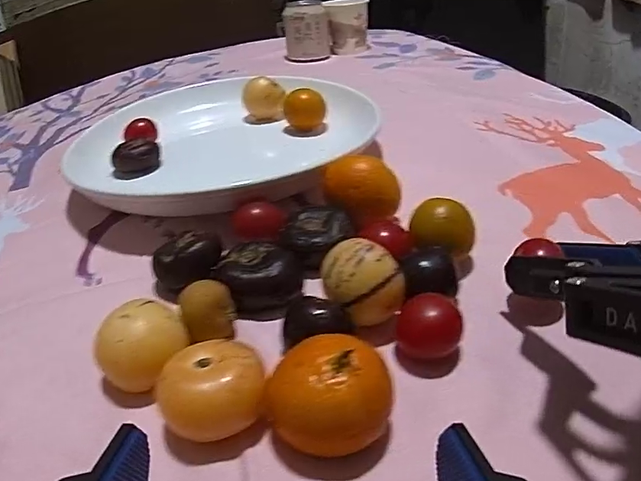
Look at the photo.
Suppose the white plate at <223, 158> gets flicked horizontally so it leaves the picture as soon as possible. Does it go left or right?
left
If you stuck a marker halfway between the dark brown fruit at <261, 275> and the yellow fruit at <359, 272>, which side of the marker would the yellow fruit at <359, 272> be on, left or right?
right
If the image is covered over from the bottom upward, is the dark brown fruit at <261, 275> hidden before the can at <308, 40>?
yes
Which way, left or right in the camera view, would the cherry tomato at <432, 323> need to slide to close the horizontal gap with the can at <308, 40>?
left
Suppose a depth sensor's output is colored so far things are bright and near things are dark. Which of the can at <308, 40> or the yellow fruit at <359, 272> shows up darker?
the yellow fruit
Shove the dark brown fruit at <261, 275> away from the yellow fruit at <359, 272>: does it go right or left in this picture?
left
